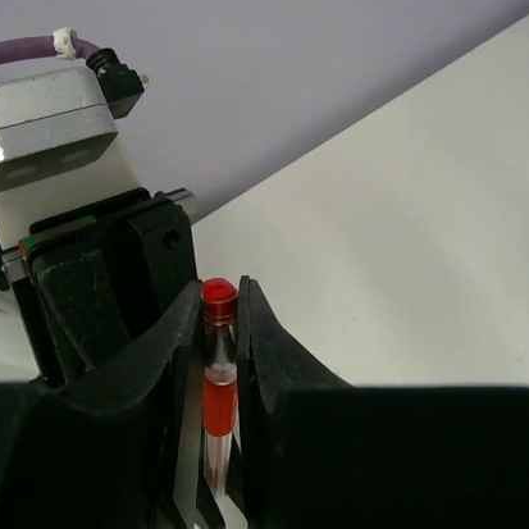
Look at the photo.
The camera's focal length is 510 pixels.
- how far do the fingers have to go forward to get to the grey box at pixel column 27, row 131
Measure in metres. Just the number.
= 0.034
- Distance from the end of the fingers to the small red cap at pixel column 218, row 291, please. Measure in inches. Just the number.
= 0.7
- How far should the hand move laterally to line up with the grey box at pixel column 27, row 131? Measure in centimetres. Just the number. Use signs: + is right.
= -5.7
